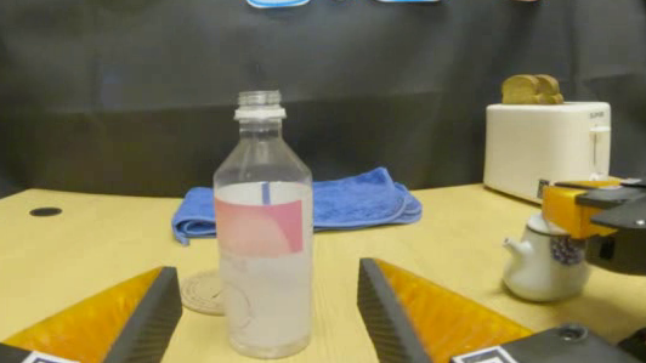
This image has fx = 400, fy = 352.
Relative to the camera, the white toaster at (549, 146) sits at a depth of 51.0 cm.
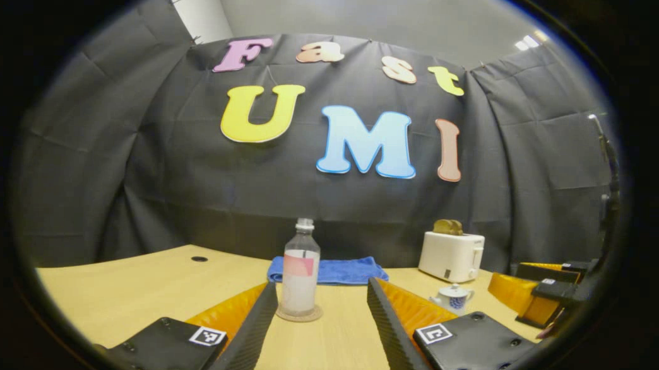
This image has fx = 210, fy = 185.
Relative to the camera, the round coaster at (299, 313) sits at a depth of 31.5 cm.
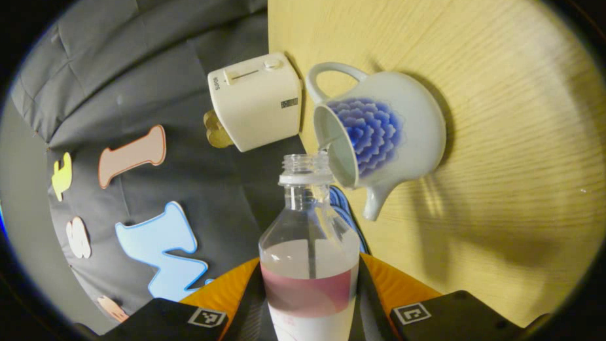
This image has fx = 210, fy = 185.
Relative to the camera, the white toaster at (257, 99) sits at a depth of 32.5 cm.
